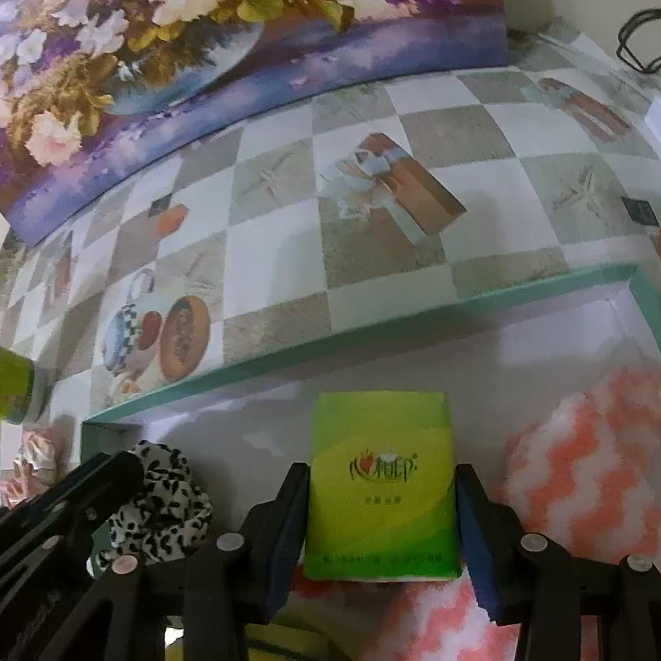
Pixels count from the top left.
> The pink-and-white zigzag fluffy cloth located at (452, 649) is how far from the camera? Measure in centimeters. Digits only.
8.8
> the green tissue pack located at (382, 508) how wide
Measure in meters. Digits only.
0.042
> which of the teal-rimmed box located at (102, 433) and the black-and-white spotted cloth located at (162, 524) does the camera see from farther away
teal-rimmed box
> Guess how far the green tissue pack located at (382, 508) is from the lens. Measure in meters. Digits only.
0.102
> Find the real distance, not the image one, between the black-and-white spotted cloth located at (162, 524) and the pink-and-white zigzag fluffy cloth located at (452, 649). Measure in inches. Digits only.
4.6
